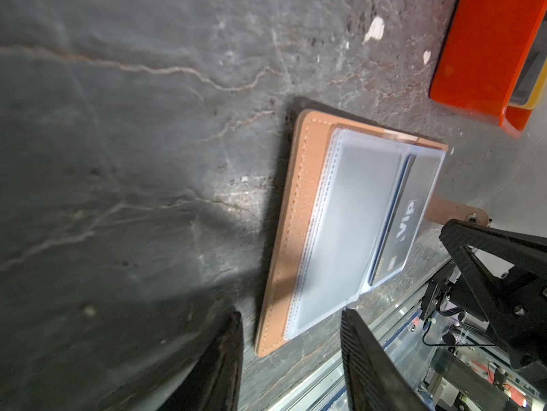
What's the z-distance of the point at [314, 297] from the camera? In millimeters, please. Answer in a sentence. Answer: The point at [314, 297] sits 115 mm from the camera.
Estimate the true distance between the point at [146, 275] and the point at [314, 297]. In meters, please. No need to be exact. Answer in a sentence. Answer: Measured point to point, the point at [146, 275] and the point at [314, 297] are 0.08 m apart.
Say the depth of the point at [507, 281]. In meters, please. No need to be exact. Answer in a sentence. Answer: The z-distance from the camera to the point at [507, 281] is 0.16 m.
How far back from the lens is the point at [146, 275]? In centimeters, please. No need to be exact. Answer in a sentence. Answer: The camera sees the point at [146, 275] at a depth of 7 cm.
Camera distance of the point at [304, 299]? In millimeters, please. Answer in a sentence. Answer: In camera coordinates, the point at [304, 299] has a depth of 111 mm.
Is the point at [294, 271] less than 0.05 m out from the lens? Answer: No.
